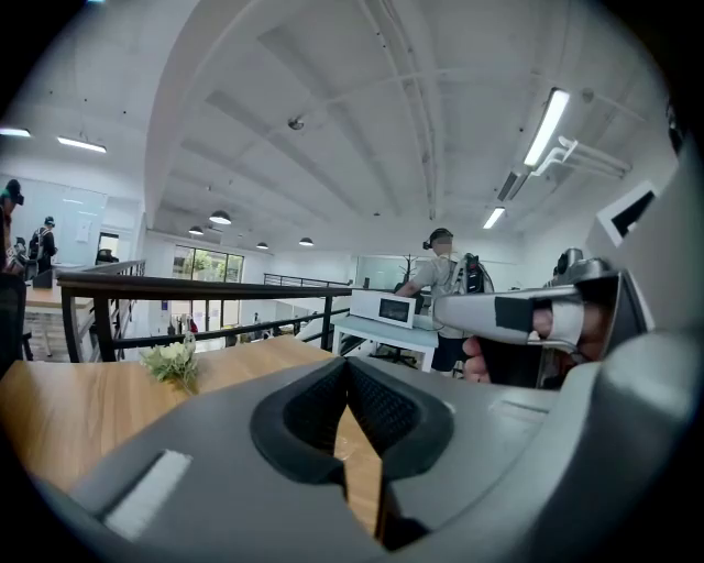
[request] Tell me how far into the scene the spot at (x=441, y=173) sits, measured from the camera.
(A) 1.87 meters
(B) 2.77 meters
(C) 4.10 meters
[reply] B
[request] I'd like the distance from the camera to the spot at (x=336, y=201).
(A) 5.17 meters
(B) 2.48 meters
[reply] A
[request] How far back from the lens is the spot at (x=273, y=260)?
(A) 2.87 meters
(B) 4.59 meters
(C) 11.71 meters
(D) 7.33 meters
[reply] D
